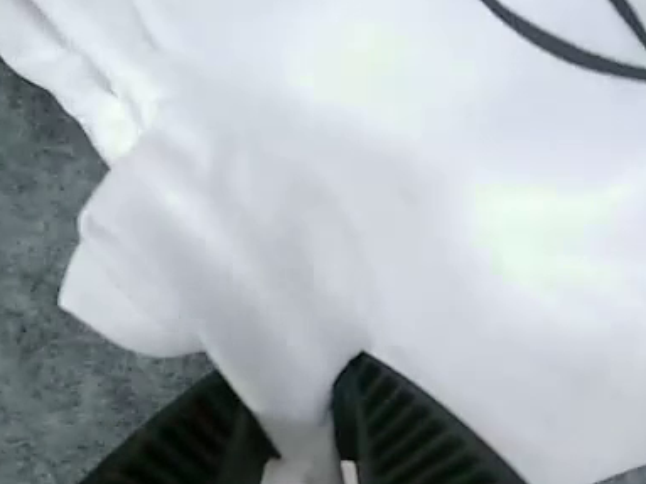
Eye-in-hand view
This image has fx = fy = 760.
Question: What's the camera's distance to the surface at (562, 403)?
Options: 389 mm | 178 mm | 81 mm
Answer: 178 mm

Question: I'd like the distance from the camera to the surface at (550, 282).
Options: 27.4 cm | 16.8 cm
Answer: 16.8 cm

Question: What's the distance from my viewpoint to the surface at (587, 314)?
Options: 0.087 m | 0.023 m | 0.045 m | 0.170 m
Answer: 0.170 m

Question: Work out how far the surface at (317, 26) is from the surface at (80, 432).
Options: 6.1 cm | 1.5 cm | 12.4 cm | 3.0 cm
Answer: 12.4 cm

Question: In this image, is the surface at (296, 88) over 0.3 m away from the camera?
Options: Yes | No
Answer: No

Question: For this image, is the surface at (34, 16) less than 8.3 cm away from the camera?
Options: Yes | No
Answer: No

